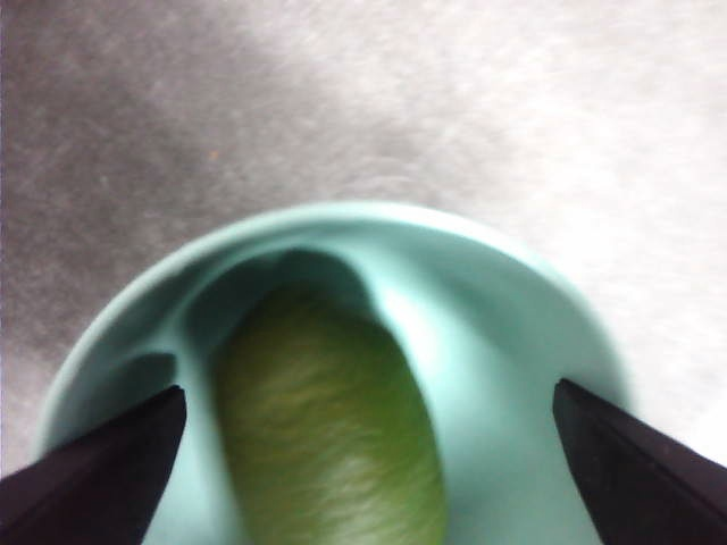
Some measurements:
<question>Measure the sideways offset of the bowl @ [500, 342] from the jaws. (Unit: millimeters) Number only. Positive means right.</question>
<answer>36</answer>
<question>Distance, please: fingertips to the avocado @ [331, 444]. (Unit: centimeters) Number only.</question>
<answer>1.8</answer>
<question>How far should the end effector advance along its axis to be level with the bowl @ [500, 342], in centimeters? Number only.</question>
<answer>2.6</answer>
